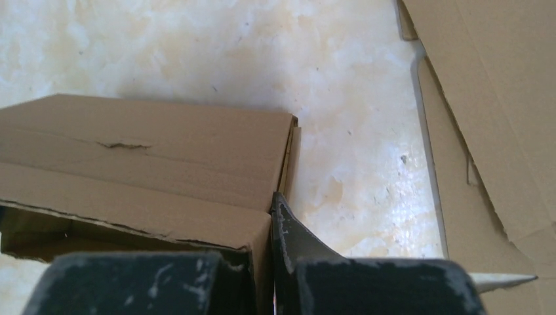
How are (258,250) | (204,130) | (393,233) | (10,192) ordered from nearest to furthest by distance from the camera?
(258,250) → (10,192) → (204,130) → (393,233)

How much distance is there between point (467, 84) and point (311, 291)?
0.687ft

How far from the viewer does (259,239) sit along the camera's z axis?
9.0 cm

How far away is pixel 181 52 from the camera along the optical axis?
23.3cm

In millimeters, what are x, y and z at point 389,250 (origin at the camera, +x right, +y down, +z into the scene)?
(86, 70, 219)

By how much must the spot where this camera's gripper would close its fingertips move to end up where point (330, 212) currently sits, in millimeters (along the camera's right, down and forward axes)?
(45, 21, 75)

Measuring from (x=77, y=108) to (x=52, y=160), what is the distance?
6.7 centimetres

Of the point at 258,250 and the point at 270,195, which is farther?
the point at 270,195

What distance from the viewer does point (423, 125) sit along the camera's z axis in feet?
0.678

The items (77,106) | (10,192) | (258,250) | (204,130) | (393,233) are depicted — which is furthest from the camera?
(393,233)

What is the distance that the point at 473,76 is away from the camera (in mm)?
188

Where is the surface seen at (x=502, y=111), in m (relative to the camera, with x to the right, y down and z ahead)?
(0.150, -0.032, 0.187)

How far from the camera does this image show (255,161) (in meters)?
0.147

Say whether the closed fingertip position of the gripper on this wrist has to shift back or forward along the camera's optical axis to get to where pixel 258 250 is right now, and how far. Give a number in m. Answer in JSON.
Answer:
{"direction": "back", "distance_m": 0.071}

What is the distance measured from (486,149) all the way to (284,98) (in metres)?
0.146

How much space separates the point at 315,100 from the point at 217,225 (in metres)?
0.148

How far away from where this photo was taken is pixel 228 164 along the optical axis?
0.143 m

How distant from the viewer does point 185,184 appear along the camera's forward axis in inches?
5.02

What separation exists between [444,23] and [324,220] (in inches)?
6.42

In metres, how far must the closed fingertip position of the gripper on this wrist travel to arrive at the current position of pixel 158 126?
0.084

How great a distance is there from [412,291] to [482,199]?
211mm

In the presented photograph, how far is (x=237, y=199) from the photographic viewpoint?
0.121m

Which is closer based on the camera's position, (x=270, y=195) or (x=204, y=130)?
(x=270, y=195)

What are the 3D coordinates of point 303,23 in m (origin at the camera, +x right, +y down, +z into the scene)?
(0.019, -0.103, 0.215)

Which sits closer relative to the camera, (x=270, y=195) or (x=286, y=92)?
(x=270, y=195)

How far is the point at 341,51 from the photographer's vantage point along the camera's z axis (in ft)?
0.695

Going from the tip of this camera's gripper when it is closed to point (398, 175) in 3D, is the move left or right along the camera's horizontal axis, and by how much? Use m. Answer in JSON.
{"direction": "right", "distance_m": 0.094}
